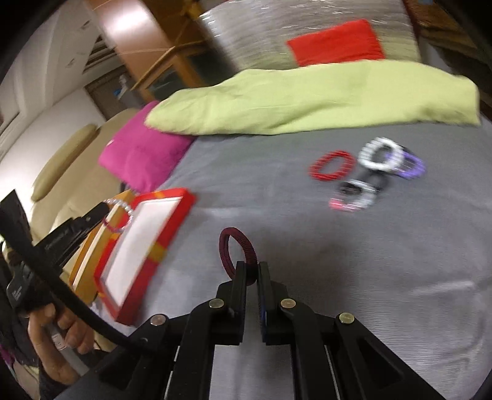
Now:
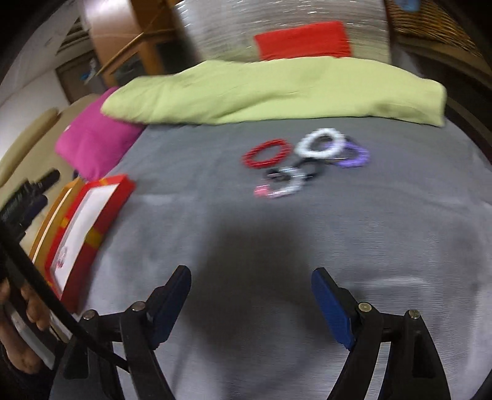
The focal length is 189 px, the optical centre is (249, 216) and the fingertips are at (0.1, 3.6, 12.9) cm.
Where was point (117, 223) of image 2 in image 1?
[179, 237]
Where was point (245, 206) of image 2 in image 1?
[323, 220]
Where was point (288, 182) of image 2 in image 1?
[360, 195]
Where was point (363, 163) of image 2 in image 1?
[419, 174]
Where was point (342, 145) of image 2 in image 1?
[400, 155]
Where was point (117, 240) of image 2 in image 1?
[182, 254]
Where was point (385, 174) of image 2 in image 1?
[441, 183]
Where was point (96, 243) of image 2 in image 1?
[158, 257]
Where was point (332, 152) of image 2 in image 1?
[393, 163]
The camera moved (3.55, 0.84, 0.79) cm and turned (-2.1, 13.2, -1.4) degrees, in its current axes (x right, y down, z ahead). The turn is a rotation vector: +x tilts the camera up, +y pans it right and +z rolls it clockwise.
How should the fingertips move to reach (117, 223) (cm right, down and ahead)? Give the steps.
Match in image 1: (179, 237)
Lens distortion: too large to triangulate
Depth by eye ≈ 25.2 cm
Right of the camera ≈ -21.5 cm
Down from the camera ≈ 1.2 cm
Offset = (right, down, depth) - fingertips = (-21.5, 1.2, 25.2) - (0.1, 3.6, 12.9) = (-21.6, -2.4, 12.3) cm
Between the fingers? no
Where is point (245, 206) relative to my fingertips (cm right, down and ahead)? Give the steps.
Match in image 1: (323, 220)
Lens distortion: too large to triangulate
Depth by eye ≈ 20.3 cm
Right of the camera = (x - centre x) · depth / focal length = (245 - 249) · 20.3 / 189 = -0.4 cm
Down from the camera = (y - centre y) · depth / focal length = (206 - 216) · 20.3 / 189 = -1.1 cm
Offset = (right, down, depth) - fingertips = (-0.4, -1.1, 20.3) - (0.1, 3.6, 12.9) = (-0.5, -4.7, 7.4) cm
Between the fingers? no
